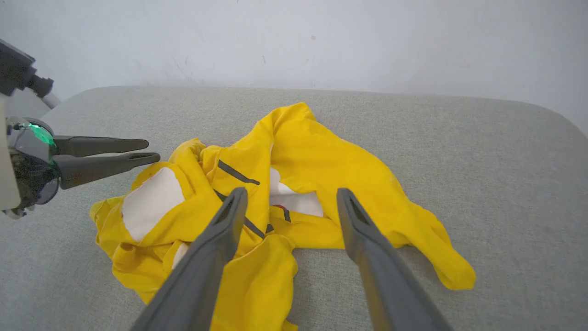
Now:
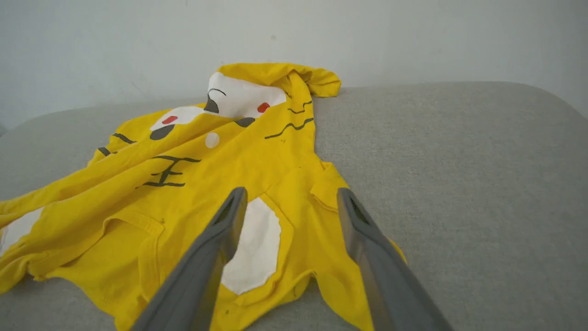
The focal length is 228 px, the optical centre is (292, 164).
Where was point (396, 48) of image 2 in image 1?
[426, 60]
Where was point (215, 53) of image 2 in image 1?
[257, 47]
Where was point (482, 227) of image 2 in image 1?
[475, 228]
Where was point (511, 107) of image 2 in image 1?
[524, 130]
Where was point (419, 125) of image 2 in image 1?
[438, 138]
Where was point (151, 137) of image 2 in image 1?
moved
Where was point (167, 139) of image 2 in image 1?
moved
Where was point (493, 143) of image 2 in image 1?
[500, 161]
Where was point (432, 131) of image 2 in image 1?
[448, 144]
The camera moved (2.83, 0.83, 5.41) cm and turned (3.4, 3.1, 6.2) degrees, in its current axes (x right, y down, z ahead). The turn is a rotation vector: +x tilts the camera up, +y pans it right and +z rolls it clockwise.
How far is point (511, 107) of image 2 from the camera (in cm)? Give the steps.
Match in image 1: (524, 130)
Lens distortion: too large to triangulate
Depth ~ 29.4 cm
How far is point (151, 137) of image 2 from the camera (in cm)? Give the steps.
Match in image 1: it moved, so can't triangulate
Depth ~ 27.3 cm
